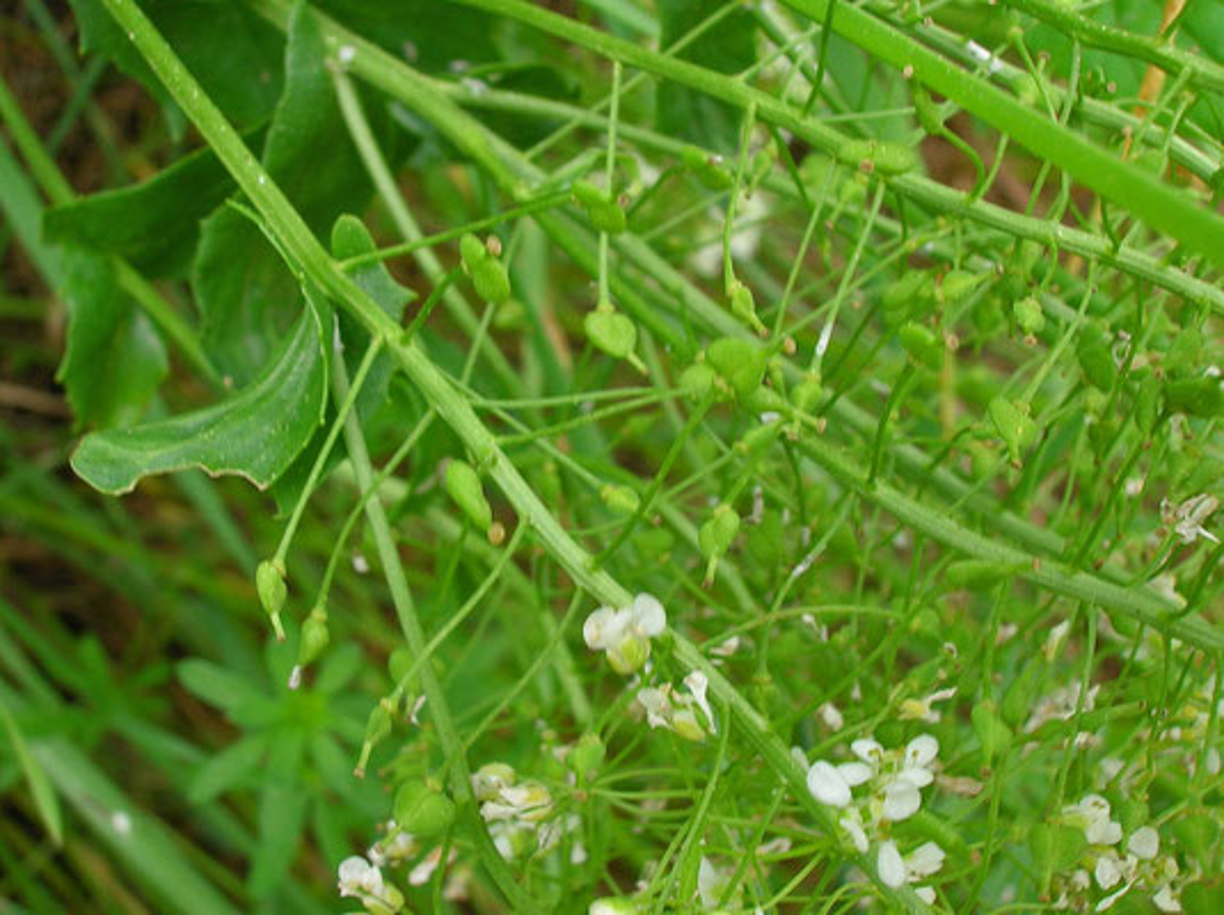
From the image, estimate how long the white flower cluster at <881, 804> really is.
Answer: 11 mm
